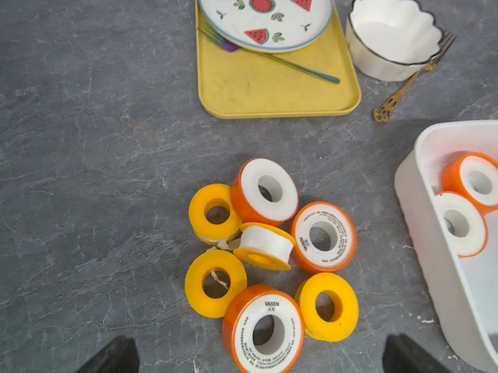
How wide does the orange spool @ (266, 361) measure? 76 mm
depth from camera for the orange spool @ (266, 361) 232 mm
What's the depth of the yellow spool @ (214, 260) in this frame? 264 mm
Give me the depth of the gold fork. 379 mm
